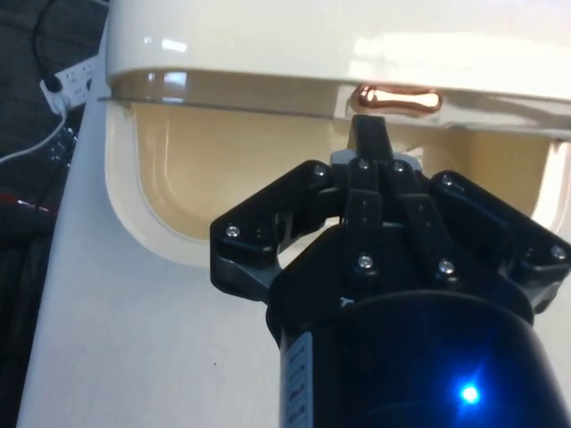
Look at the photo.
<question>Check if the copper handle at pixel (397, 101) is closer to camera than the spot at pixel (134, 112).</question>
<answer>Yep.</answer>
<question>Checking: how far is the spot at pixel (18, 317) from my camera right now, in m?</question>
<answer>The spot at pixel (18, 317) sits about 1.194 meters away.</answer>
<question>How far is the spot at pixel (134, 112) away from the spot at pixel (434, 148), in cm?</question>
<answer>approx 29.0 centimeters</answer>
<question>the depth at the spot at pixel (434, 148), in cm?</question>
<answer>53.3 centimeters from the camera.</answer>
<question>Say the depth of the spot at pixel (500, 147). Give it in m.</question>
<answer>It's roughly 0.476 meters from the lens.</answer>
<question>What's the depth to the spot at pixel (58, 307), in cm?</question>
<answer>Roughly 54.7 centimeters from the viewpoint.</answer>
